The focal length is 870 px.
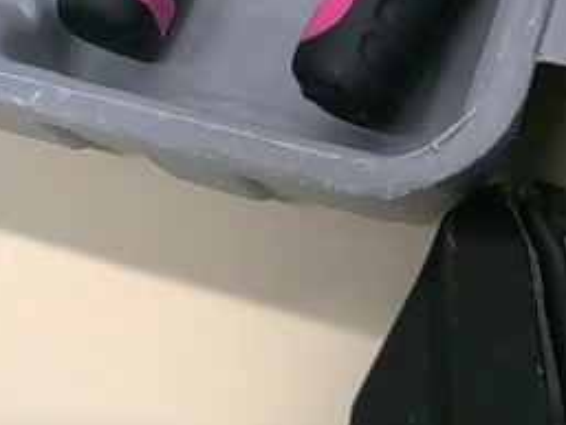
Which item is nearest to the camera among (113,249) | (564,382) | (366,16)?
(564,382)

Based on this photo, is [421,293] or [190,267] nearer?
[421,293]

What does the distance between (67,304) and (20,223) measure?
13 mm

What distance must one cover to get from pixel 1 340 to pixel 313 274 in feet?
0.137

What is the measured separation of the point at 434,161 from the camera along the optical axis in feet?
0.262

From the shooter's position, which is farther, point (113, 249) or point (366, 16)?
point (113, 249)

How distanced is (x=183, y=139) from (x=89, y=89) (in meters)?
0.015

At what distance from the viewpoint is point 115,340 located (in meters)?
0.113

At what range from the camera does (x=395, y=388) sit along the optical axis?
6.5 cm

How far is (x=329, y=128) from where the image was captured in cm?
10.5

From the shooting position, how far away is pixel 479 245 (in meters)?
0.074

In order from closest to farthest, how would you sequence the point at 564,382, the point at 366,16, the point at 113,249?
the point at 564,382 → the point at 366,16 → the point at 113,249

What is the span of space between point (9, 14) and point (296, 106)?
0.122ft

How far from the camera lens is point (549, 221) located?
0.076 metres

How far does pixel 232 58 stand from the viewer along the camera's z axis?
113 millimetres

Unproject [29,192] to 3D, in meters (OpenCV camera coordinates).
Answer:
(-0.033, -0.003, 0.122)

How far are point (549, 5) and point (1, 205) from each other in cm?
7.8

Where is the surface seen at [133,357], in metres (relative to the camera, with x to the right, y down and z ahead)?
(-0.018, 0.017, 0.112)

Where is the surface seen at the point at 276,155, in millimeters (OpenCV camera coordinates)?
(0, -6, 86)

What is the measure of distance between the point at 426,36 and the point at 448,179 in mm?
23

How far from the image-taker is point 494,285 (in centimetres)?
6.9

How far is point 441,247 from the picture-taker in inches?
2.97
